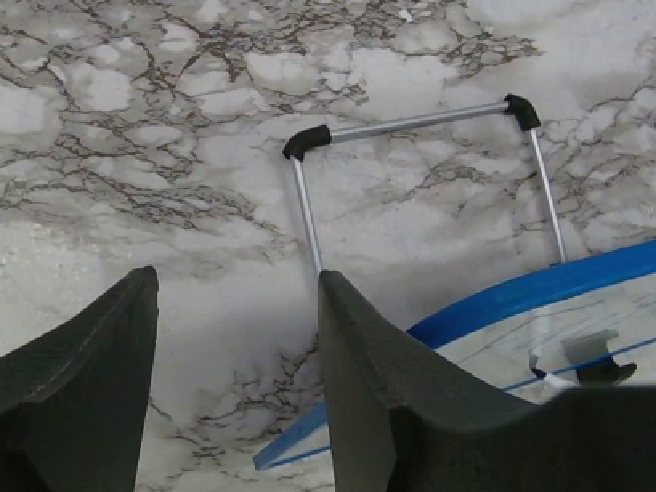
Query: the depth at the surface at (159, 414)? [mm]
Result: 288mm
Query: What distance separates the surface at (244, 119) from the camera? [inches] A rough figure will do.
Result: 12in
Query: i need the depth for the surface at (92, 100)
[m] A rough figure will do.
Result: 0.29m
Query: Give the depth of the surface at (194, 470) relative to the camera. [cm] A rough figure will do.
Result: 29cm
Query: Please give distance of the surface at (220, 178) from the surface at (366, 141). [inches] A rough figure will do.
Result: 3in
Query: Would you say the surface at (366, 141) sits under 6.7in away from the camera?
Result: no
